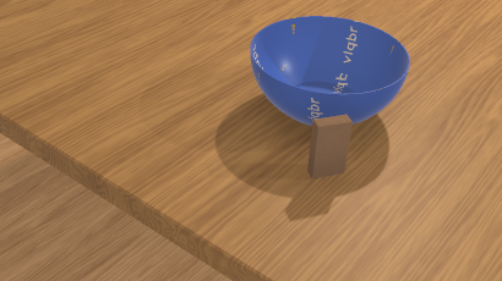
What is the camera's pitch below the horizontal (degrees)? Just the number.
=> 37
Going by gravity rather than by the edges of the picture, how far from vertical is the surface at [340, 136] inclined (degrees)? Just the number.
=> 0
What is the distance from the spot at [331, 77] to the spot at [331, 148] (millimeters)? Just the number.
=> 165
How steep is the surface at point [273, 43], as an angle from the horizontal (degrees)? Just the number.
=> 73
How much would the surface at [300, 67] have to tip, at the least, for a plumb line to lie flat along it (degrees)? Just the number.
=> 44
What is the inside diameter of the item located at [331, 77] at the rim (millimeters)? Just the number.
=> 161
